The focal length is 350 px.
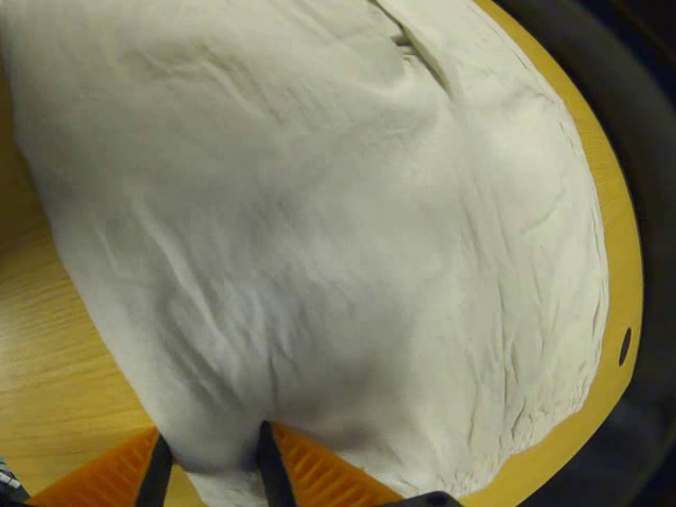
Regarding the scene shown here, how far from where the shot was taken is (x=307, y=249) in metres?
0.128

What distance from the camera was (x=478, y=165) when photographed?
0.557 feet

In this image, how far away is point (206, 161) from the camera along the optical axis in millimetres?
116

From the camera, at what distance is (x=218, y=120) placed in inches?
4.68

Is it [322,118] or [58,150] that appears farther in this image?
[322,118]

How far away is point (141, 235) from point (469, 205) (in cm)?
15.2

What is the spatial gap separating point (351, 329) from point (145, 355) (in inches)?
3.24

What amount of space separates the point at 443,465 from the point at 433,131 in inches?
8.11

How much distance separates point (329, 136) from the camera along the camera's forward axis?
13.6 cm

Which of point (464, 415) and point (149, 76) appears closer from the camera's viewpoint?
point (149, 76)

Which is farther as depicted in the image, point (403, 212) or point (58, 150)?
point (403, 212)

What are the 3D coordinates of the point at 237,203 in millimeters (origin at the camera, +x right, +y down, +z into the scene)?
(-36, -21, 120)

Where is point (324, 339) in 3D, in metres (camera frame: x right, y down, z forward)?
(-0.004, 0.038, 0.131)

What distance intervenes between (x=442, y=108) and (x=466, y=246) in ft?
0.265

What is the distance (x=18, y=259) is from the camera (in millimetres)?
88

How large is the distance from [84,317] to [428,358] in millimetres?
152

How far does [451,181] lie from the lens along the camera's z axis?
15.9 centimetres

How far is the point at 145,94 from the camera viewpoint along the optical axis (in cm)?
10.8

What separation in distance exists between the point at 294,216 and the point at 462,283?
0.092m

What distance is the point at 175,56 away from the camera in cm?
11.2

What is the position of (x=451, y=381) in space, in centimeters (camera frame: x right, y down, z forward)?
(6.4, 7.0, 16.0)
